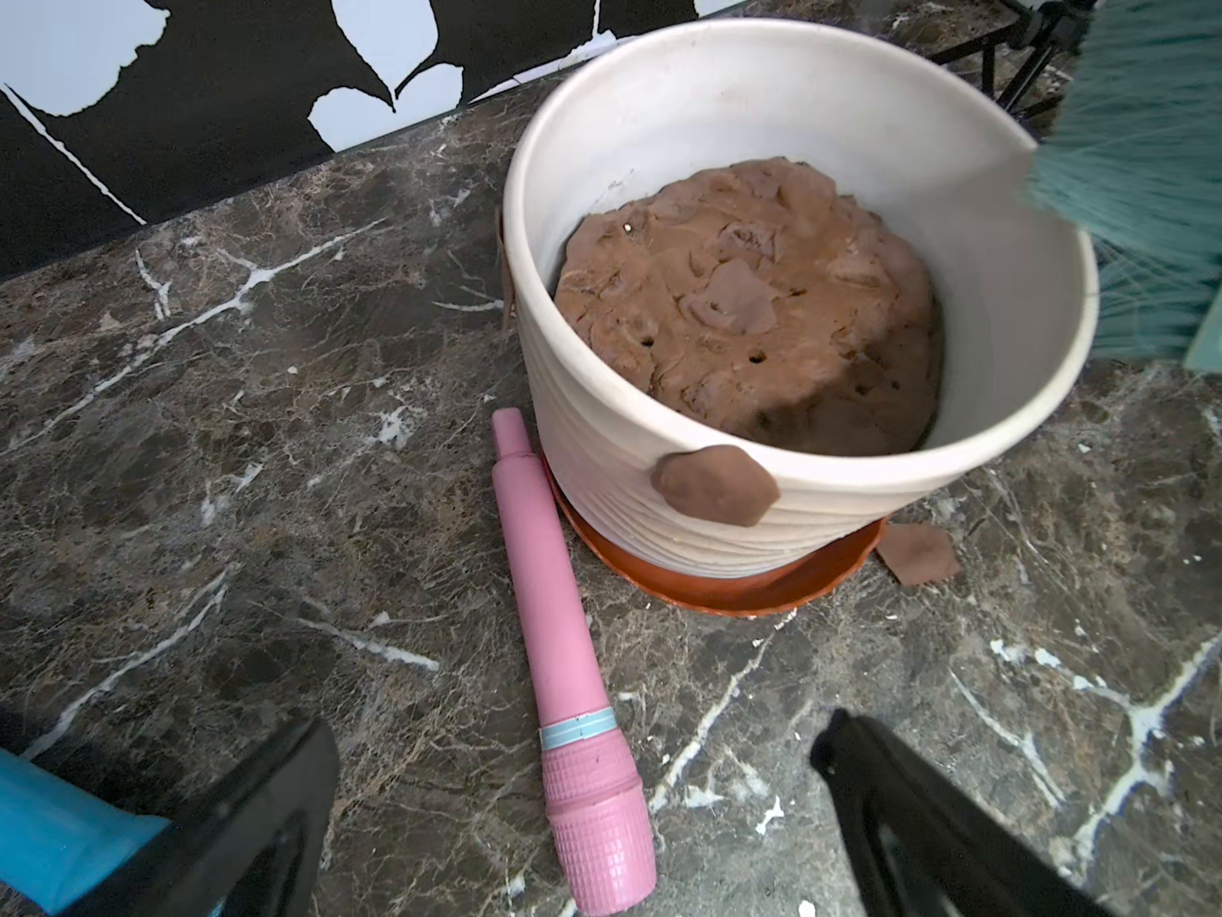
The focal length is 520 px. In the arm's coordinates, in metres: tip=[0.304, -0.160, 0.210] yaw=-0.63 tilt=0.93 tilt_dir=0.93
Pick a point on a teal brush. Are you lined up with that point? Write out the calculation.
Teal brush: pixel (1183, 158)
Going straight down, the gripper lands at: (574, 726)
Error right in the image ≈ 0.193 m
Error up in the image ≈ 0.152 m
Image right, in the arm's axes = (cos(yaw), sin(yaw)) = (cos(-0.63), sin(-0.63)) = (0.808, -0.589)
Image up, in the arm's axes = (-sin(yaw), cos(yaw)) = (0.589, 0.808)
Move = error right × image right + error up × image up = 0.193 × (0.808, -0.589) + 0.152 × (0.589, 0.808) = (0.245, 0.009) m
Target = tip + move = (0.304, -0.160) + (0.245, 0.009) = (0.549, -0.151) m
Length of the move = √(0.245² + 0.009²) = 0.245 m
Lined up (within 0.02 m)? 0.245 ≥ 0.02, so no
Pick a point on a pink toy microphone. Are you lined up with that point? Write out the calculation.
Pink toy microphone: pixel (594, 785)
Going straight down, the gripper lands at: (574, 726)
Error right in the image ≈ 0.009 m
Error up in the image ≈ -0.021 m
Image right, in the arm's axes = (cos(yaw), sin(yaw)) = (cos(-0.63), sin(-0.63)) = (0.808, -0.589)
Image up, in the arm's axes = (-sin(yaw), cos(yaw)) = (0.589, 0.808)
Move = error right × image right + error up × image up = 0.009 × (0.808, -0.589) + (-0.021) × (0.589, 0.808) = (-0.005, -0.022) m
Target = tip + move = (0.304, -0.160) + (-0.005, -0.022) = (0.299, -0.182) m
Length of the move = √((-0.005)² + (-0.022)²) = 0.023 m
Lined up (within 0.02 m)? 0.023 ≥ 0.02, so no
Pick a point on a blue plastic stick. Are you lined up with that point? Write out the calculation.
Blue plastic stick: pixel (51, 839)
Going straight down, the gripper lands at: (574, 726)
Error right in the image ≈ -0.221 m
Error up in the image ≈ -0.040 m
Image right, in the arm's axes = (cos(yaw), sin(yaw)) = (cos(-0.63), sin(-0.63)) = (0.808, -0.589)
Image up, in the arm's axes = (-sin(yaw), cos(yaw)) = (0.589, 0.808)
Move = error right × image right + error up × image up = -0.221 × (0.808, -0.589) + (-0.040) × (0.589, 0.808) = (-0.202, 0.098) m
Target = tip + move = (0.304, -0.160) + (-0.202, 0.098) = (0.102, -0.062) m
Length of the move = √((-0.202)² + 0.098²) = 0.225 m
Lined up (within 0.02 m)? 0.225 ≥ 0.02, so no
